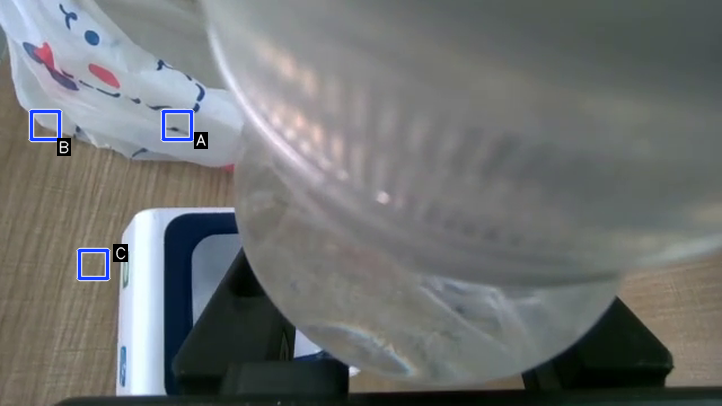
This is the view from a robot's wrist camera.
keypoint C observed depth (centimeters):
20.3
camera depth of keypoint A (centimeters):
19.6
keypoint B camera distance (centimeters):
20.9
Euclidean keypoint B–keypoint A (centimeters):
8.3
